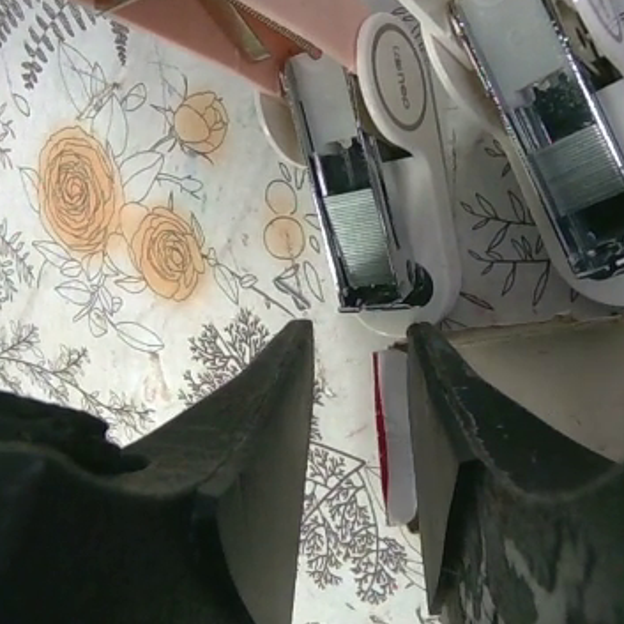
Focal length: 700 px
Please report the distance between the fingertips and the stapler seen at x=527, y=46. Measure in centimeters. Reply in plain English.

The Euclidean distance from the gripper fingertips to the stapler seen at x=527, y=46 is 6.9 cm.

